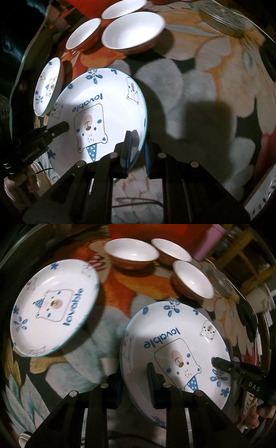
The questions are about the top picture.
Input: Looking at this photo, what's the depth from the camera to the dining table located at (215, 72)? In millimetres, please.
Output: 131 millimetres
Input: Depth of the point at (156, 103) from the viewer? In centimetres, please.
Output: 15.4 centimetres
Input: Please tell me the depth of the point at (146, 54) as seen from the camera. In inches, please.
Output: 6.8 inches
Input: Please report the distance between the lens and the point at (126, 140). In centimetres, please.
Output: 9.5 centimetres
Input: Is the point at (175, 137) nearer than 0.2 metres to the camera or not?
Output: Yes
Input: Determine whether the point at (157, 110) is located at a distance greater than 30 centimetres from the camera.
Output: No
